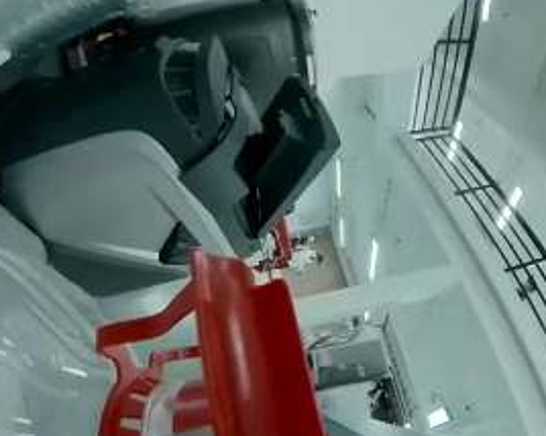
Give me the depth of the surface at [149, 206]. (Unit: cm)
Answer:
65.9 cm
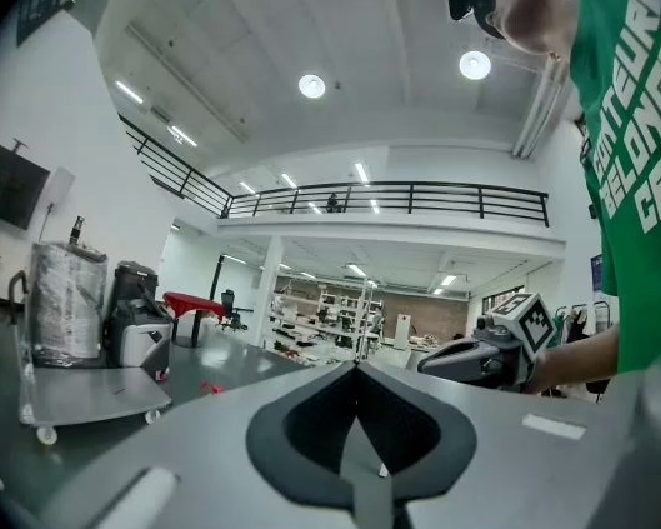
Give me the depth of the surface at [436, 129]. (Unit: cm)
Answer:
332.0 cm
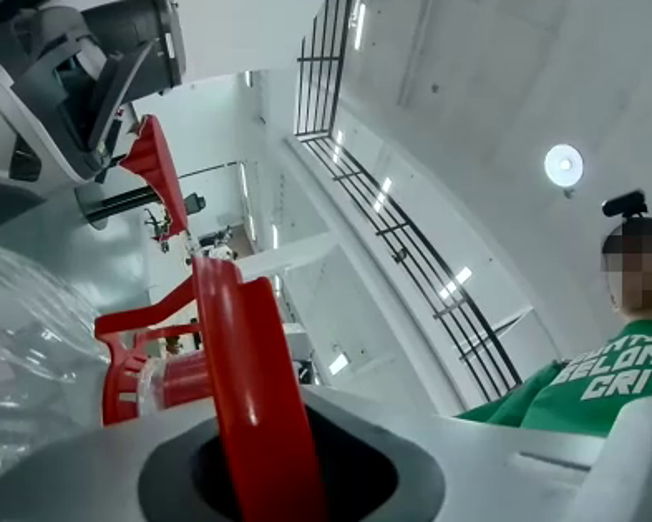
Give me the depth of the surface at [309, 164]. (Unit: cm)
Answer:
386.8 cm
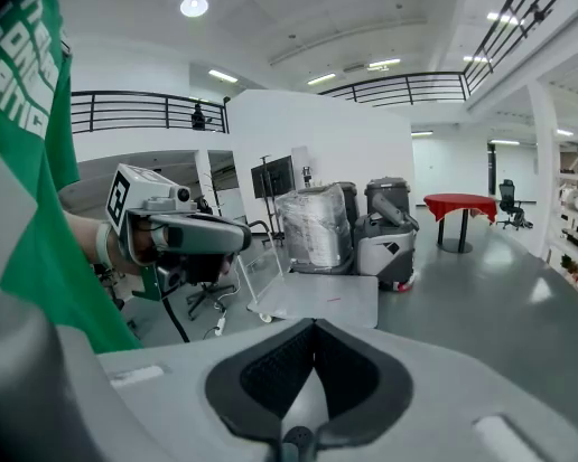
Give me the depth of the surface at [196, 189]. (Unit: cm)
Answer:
808.8 cm
